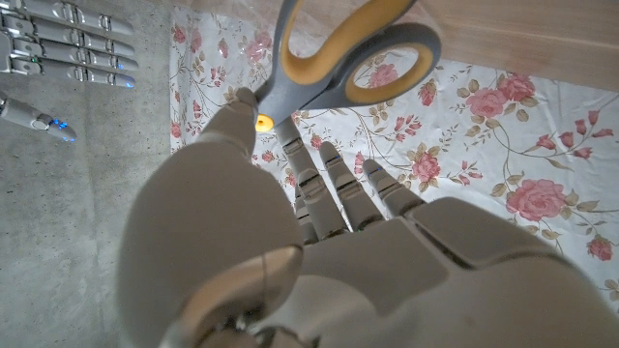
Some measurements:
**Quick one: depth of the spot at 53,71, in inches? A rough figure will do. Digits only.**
11

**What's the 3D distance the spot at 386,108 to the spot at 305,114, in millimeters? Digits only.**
212

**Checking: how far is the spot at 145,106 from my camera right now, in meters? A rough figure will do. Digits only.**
0.85

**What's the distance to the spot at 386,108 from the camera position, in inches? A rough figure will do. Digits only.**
20

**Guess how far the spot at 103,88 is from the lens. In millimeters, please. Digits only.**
719

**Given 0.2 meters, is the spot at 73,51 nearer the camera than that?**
no

